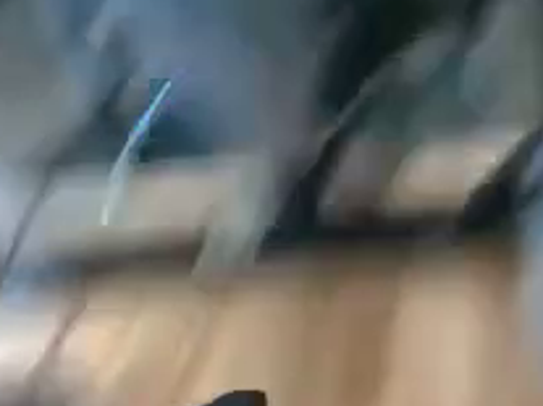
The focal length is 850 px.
<question>the depth at the spot at pixel [360, 352]? Use a full sentence.</question>
<answer>In camera coordinates, the spot at pixel [360, 352] has a depth of 58.4 centimeters.</answer>
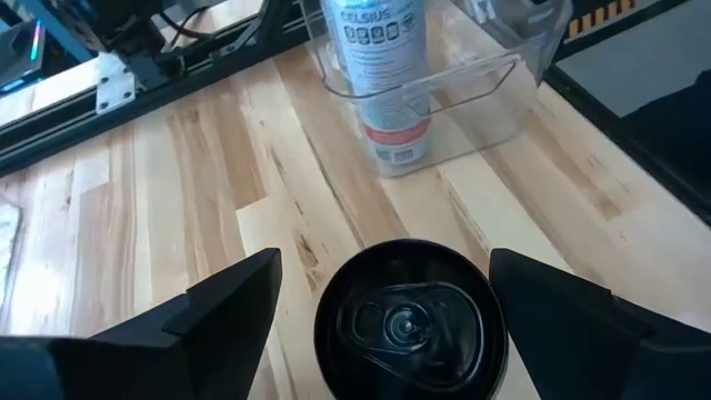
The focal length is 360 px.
<question>the depth at the spot at pixel [520, 375]? Use a full sentence.</question>
<answer>In camera coordinates, the spot at pixel [520, 375] has a depth of 22.2 centimeters.</answer>
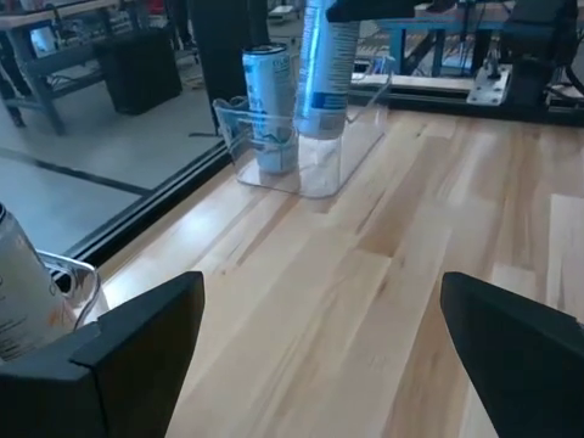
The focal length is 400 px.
<question>the depth at the spot at pixel [181, 89]? Use a full sentence.</question>
<answer>In camera coordinates, the spot at pixel [181, 89] has a depth of 366.7 centimeters.</answer>
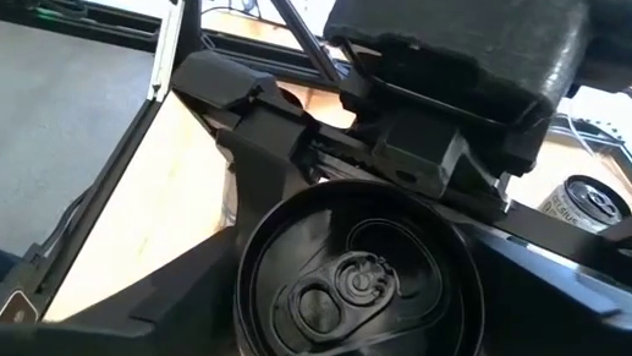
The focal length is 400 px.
<question>the depth at the spot at pixel [12, 239]? Use a full sentence.</question>
<answer>In camera coordinates, the spot at pixel [12, 239] has a depth of 112.0 centimeters.</answer>
